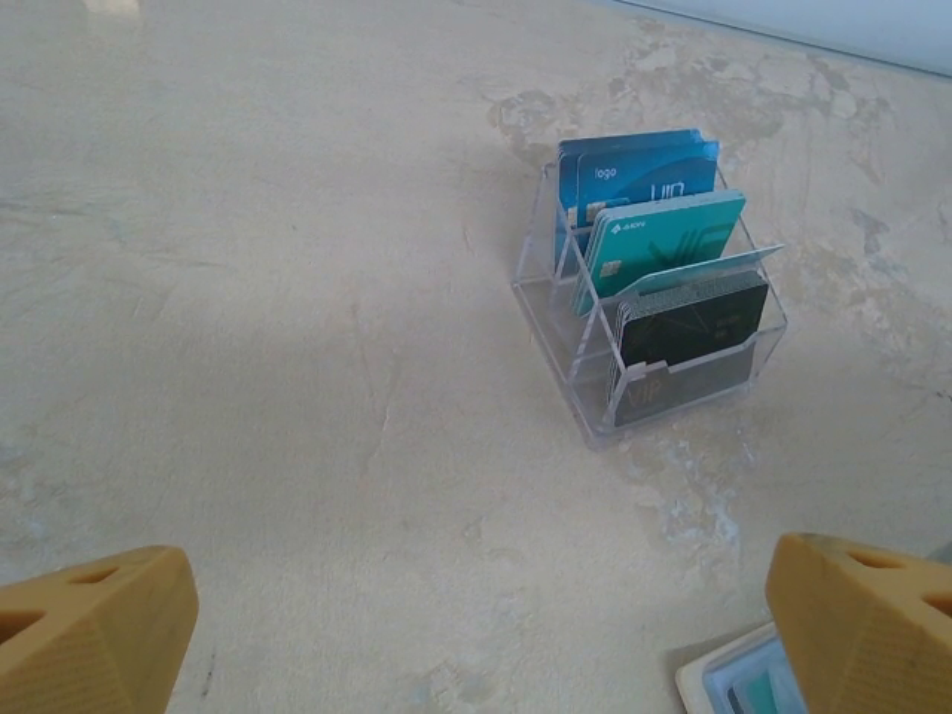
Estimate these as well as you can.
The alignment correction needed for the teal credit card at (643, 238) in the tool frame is 3 in right and 0 in up.
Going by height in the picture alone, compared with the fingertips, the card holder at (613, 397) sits higher.
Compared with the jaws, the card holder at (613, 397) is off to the right.
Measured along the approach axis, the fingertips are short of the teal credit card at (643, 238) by 8 in.
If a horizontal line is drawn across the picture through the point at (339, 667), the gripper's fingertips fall above it.
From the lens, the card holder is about 10 in away.
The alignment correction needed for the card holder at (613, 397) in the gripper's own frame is 2 in right and 2 in down.
